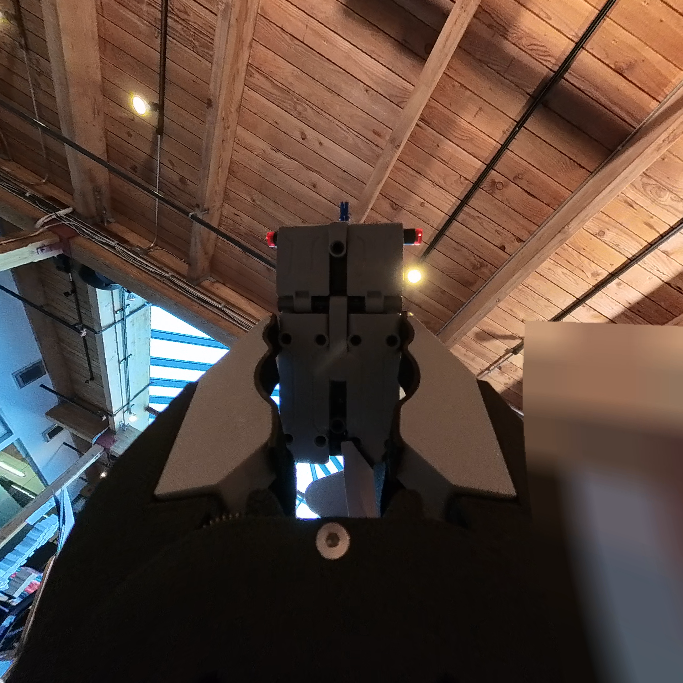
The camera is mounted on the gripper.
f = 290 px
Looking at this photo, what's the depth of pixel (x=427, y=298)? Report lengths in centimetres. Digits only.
267.0
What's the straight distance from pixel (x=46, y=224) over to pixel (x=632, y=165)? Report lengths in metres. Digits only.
4.596
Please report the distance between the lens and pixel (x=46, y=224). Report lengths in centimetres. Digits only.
275.0
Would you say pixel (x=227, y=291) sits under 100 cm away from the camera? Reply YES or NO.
NO
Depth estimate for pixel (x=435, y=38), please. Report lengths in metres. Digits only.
1.712
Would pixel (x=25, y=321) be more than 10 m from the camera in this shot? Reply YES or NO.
NO
